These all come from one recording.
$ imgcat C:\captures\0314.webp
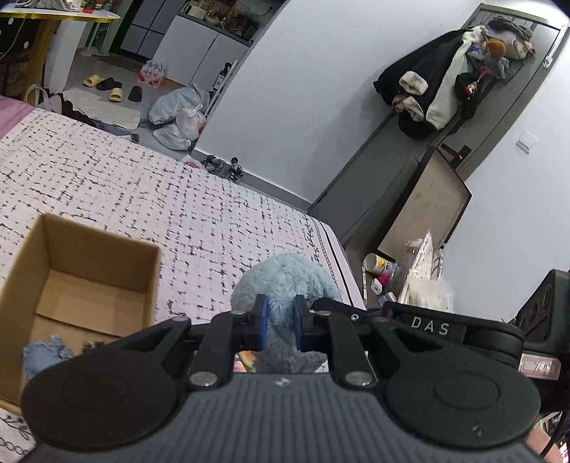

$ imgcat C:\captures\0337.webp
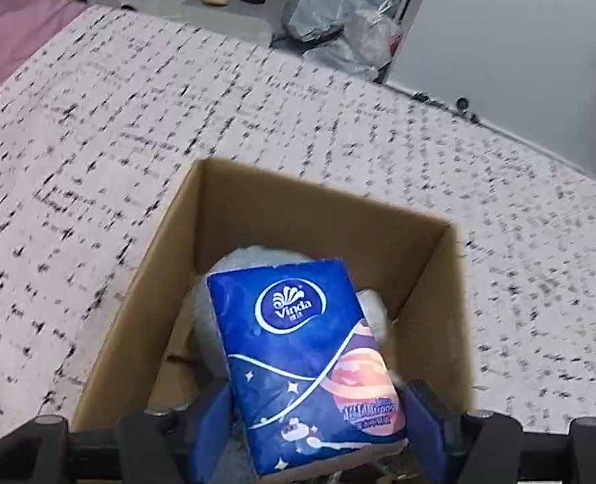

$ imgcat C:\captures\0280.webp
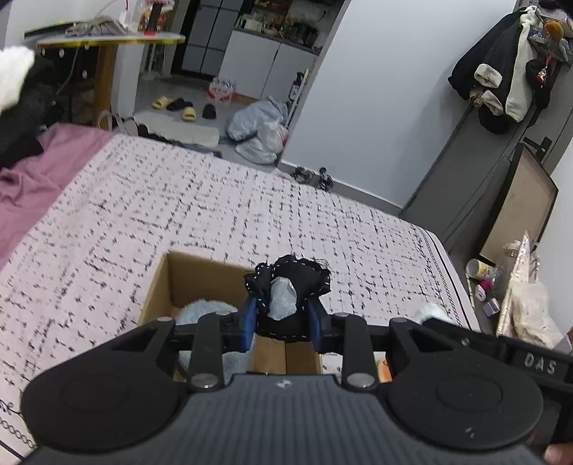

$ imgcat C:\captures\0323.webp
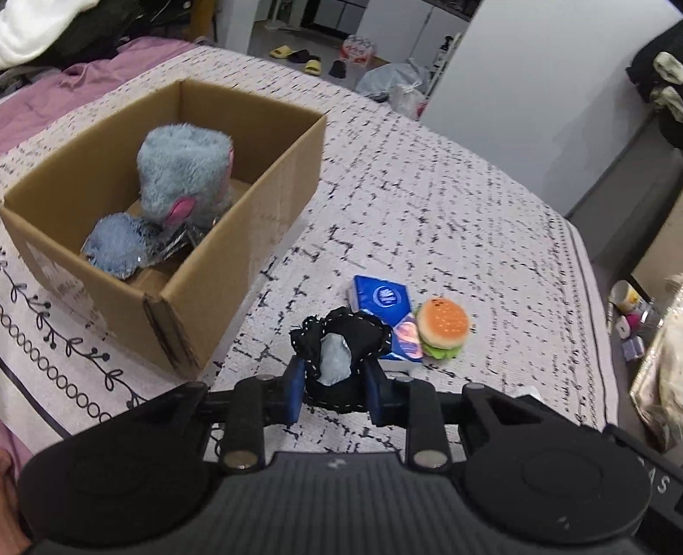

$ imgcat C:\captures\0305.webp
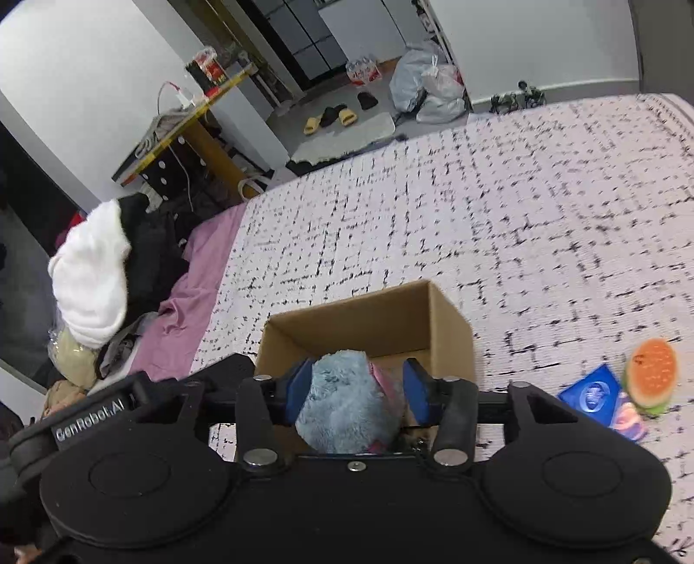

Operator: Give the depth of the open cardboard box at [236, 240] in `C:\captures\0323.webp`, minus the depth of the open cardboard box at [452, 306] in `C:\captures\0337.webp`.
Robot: -89 mm
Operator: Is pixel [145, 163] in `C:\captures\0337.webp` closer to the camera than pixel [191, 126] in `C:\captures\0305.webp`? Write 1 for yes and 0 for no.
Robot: 1
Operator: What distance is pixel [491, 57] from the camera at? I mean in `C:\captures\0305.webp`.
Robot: approx. 1024 mm
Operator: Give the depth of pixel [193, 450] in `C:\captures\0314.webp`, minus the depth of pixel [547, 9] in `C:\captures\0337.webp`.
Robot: -1231 mm
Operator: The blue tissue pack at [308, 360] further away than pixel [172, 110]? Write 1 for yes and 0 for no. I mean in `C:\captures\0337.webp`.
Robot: 0
